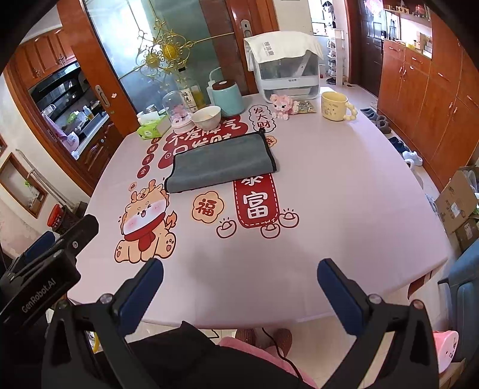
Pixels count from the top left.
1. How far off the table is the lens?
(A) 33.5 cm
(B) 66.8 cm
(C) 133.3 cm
A
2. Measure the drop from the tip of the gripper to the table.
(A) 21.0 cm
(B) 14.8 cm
A
